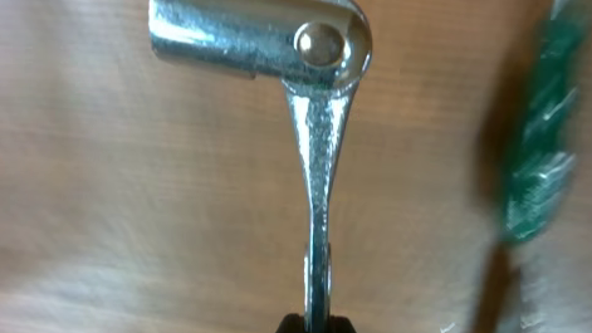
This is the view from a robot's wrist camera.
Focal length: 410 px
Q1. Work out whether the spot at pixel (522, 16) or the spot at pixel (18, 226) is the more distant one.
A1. The spot at pixel (18, 226).

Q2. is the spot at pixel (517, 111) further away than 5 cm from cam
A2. Yes.

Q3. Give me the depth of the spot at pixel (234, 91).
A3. 13 cm.

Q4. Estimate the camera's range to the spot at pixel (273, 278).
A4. 15 cm.

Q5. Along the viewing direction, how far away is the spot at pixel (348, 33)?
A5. 7 cm.

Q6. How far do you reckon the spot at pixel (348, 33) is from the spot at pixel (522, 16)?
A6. 8 cm.

